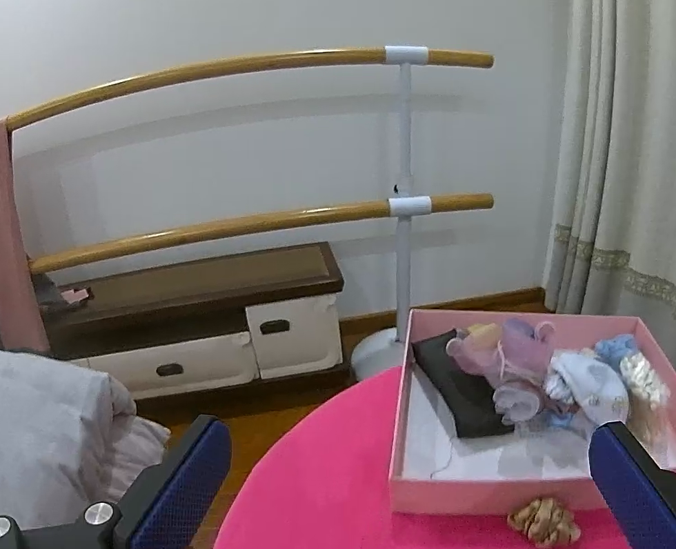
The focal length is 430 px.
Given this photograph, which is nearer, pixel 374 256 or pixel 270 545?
pixel 270 545

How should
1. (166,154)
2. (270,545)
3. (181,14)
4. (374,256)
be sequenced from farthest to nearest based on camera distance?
(374,256) → (166,154) → (181,14) → (270,545)

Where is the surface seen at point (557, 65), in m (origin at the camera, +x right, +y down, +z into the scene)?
(0.871, -0.894, 1.515)

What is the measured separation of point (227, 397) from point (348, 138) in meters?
1.05

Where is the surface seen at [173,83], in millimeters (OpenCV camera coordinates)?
(-489, -544, 1117)

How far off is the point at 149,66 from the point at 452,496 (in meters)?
1.55

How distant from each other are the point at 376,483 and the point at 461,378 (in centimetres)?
13.8

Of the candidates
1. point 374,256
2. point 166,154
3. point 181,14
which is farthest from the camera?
point 374,256

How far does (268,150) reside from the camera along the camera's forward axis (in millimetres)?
1540

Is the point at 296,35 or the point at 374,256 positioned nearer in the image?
the point at 296,35

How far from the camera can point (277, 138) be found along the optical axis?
5.009 feet

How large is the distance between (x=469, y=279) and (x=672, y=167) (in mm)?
1044

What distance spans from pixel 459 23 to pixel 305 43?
1.868ft

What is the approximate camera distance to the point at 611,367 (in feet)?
1.18

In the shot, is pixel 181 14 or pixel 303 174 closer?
pixel 181 14

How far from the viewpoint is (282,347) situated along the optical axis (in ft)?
4.93

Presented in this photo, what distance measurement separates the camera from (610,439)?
0.09m

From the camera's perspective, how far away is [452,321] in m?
0.51

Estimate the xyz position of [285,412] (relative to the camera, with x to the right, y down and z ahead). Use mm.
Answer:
(-204, 499, 1559)

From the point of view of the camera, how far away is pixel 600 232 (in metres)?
1.37

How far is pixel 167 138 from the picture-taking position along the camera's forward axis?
1.46m

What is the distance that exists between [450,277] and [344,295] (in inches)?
18.70

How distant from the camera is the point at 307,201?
164.0cm
